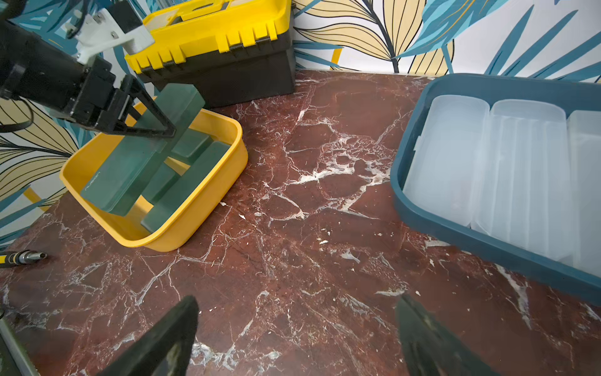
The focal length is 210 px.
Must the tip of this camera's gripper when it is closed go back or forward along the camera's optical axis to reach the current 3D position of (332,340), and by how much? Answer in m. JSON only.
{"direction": "forward", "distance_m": 0.145}

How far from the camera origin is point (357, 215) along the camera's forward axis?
1.034 ft

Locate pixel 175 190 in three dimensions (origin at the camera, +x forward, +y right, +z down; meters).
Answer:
(0.378, -0.214, 0.009)

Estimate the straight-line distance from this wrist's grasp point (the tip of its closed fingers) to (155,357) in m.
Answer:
0.05

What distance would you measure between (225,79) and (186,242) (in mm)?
341

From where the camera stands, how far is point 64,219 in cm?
45.1

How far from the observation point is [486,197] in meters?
0.24

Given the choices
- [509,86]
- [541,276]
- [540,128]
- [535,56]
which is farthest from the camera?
[535,56]

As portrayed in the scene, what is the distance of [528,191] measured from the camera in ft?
0.76

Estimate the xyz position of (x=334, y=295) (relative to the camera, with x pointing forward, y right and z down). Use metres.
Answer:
(0.265, 0.050, 0.128)

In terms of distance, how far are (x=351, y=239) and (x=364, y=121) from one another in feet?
0.75

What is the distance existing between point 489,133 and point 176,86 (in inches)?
17.89

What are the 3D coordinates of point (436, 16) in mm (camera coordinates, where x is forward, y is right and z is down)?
(404, 271, -302)

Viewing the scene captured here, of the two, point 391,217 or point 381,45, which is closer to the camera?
point 391,217

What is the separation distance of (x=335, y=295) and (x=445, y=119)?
283 mm

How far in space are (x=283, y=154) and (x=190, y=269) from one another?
0.792 ft

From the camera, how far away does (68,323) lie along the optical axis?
0.32 metres

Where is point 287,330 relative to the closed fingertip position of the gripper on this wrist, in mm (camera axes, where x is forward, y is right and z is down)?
(160, -9, 112)

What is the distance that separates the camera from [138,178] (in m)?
0.28

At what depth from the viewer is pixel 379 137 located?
38.5 centimetres

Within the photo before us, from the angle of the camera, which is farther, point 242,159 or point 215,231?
point 242,159

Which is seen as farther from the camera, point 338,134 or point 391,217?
point 338,134

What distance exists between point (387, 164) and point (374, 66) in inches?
11.59

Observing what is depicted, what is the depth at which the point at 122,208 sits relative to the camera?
0.882 ft

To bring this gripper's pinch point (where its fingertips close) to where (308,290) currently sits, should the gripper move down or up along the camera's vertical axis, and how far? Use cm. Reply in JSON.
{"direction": "down", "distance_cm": 7.7}

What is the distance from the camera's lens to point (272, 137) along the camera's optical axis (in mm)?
448

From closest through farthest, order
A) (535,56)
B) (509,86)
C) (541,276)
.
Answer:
1. (541,276)
2. (509,86)
3. (535,56)
